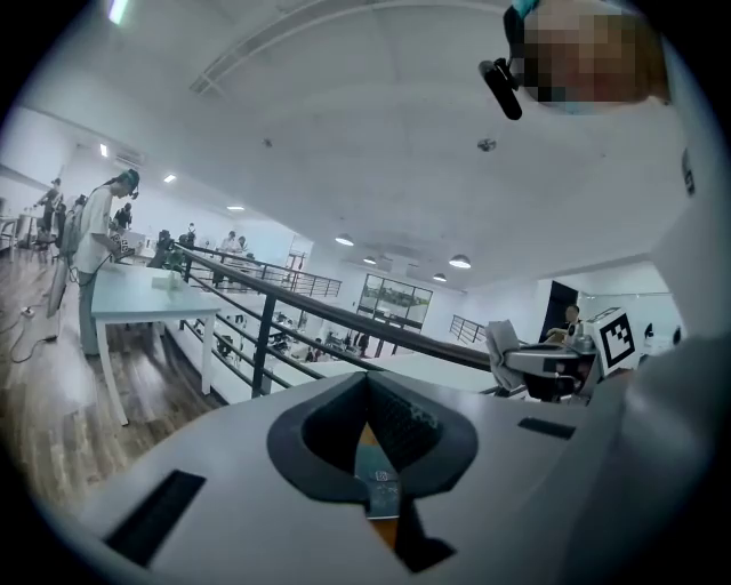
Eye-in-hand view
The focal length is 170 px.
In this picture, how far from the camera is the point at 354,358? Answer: 83.9 centimetres.
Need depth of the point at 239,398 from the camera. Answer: 100.2 centimetres.
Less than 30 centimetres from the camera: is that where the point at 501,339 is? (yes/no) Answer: Yes.
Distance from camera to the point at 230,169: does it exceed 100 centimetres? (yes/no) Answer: Yes.
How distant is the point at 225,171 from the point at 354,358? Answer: 362.5 centimetres.
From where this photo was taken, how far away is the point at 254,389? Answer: 100.6 centimetres.
